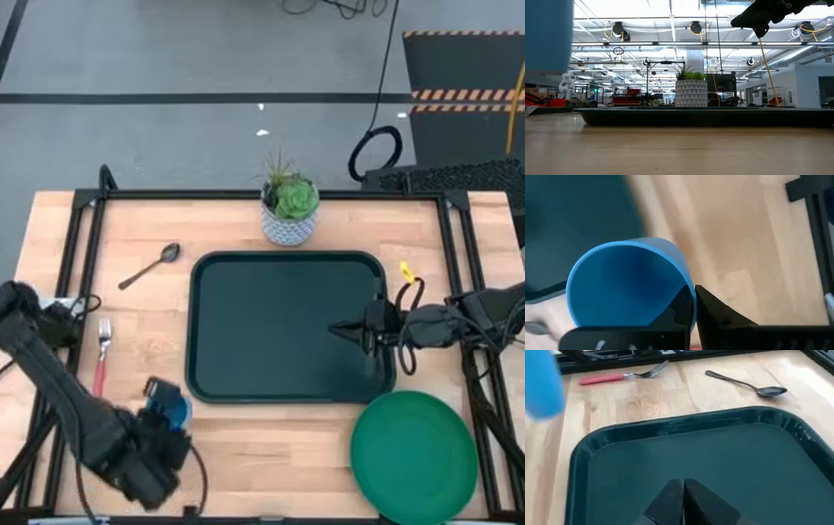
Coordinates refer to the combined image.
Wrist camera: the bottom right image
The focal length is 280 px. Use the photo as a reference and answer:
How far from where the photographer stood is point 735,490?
35.3cm

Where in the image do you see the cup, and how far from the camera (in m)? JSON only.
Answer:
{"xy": [532, 362], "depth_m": 0.313}

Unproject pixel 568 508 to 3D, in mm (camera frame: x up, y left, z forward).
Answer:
(-80, 126, 302)

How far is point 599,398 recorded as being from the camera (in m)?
0.521

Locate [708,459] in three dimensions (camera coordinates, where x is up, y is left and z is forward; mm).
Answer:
(-30, -39, 396)

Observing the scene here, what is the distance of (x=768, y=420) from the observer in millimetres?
456

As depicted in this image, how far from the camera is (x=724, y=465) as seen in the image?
0.387 meters

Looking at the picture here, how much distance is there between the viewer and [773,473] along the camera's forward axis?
37.7 centimetres

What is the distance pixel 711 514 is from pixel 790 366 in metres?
0.602

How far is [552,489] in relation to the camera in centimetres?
35.3

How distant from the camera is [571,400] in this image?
0.517 meters

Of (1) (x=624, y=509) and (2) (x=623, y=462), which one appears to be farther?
(2) (x=623, y=462)

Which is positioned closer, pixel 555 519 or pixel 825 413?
pixel 555 519

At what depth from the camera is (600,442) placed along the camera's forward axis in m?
0.411

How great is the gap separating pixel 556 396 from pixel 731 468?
0.253m

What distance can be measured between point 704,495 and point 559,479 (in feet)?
1.084

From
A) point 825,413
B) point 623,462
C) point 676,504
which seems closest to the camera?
point 676,504
